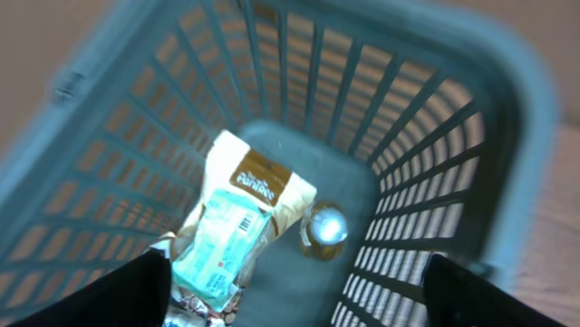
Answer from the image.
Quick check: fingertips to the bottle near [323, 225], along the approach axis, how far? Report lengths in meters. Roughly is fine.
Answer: 0.12 meters more.
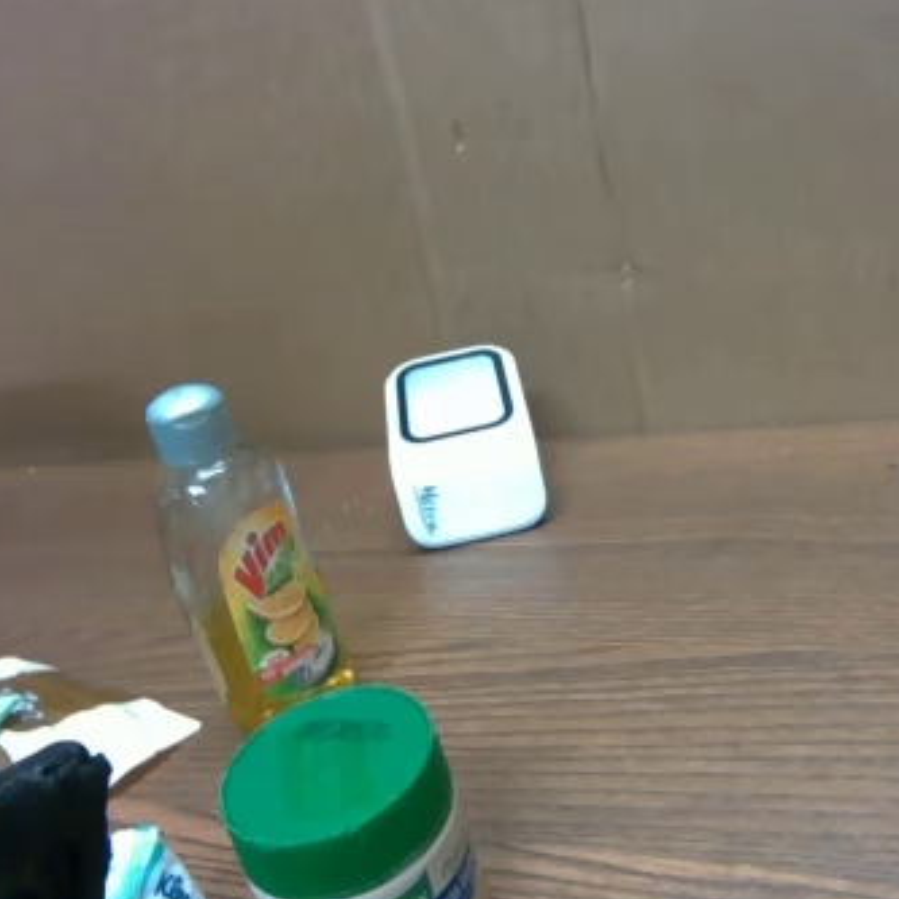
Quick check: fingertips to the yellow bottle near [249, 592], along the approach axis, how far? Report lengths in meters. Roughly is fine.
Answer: 0.24 meters more.
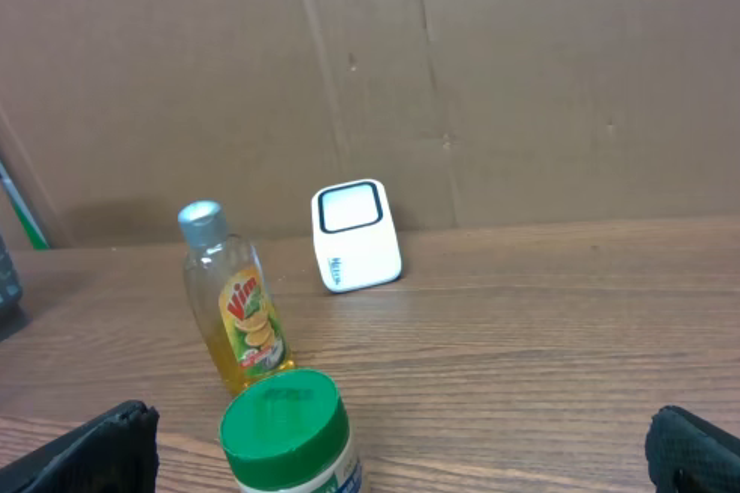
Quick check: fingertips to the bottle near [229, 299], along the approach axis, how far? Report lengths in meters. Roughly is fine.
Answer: 0.25 meters more.
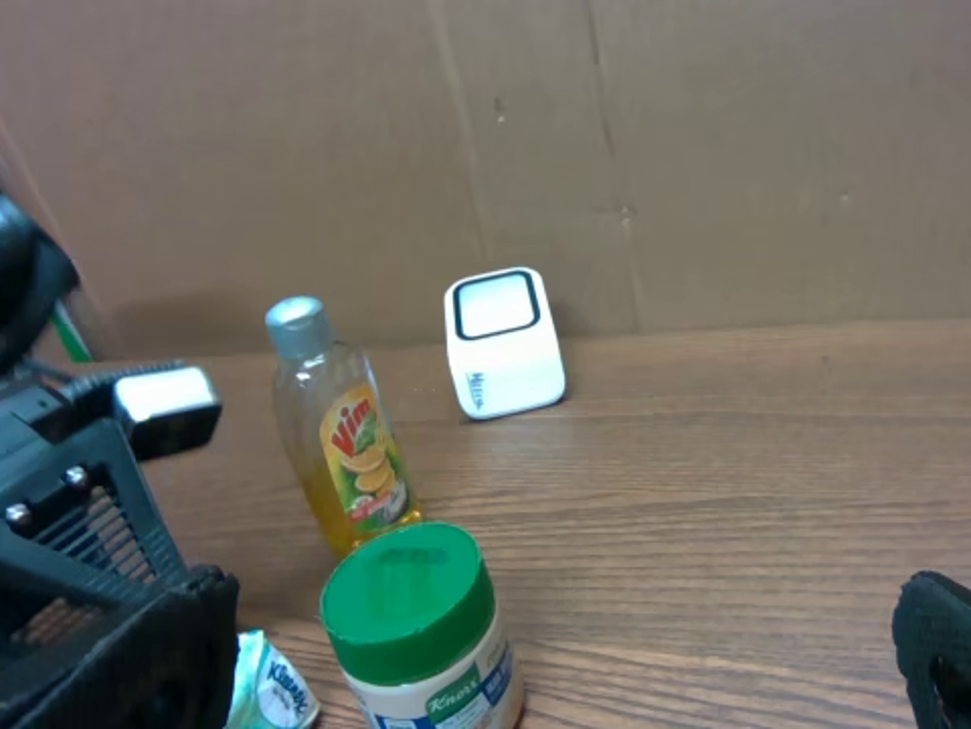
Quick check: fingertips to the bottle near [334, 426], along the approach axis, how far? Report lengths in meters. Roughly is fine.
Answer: 0.25 meters more.
